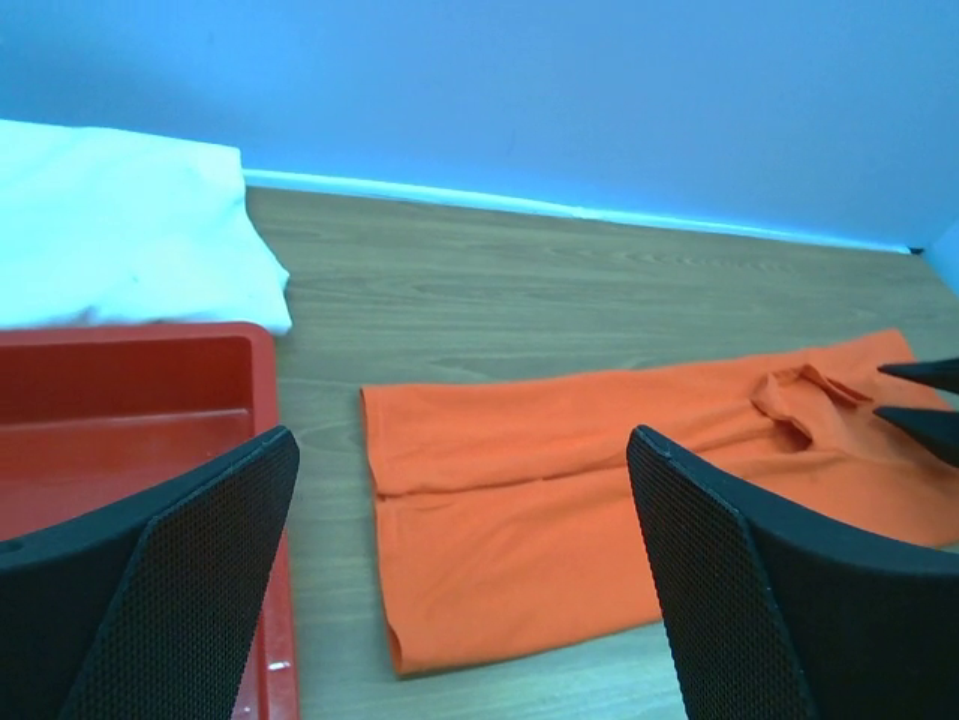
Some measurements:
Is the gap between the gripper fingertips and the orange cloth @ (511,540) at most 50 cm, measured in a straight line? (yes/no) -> yes
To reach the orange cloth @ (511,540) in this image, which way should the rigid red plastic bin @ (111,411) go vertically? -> down
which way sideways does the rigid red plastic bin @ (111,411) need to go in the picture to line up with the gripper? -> right
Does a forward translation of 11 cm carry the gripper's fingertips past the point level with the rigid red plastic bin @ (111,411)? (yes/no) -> no
